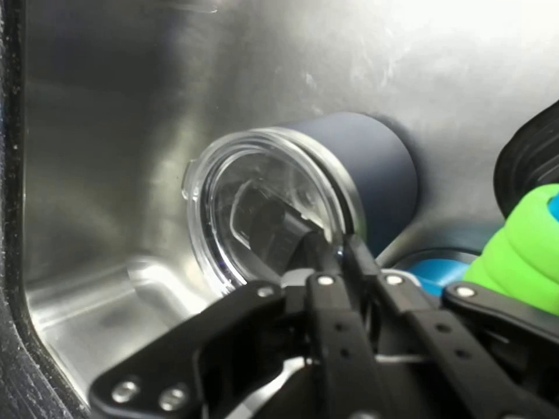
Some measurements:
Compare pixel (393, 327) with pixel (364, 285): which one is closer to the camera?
Should be pixel (393, 327).
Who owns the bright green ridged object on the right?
Can't tell from the photo
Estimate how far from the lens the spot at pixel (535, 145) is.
Maybe 189 millimetres.
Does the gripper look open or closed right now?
Closed, or nearly so
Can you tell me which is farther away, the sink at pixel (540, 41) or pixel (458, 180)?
Pixel (458, 180) lies farther out.
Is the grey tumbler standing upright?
No, the grey tumbler is lying on its side.
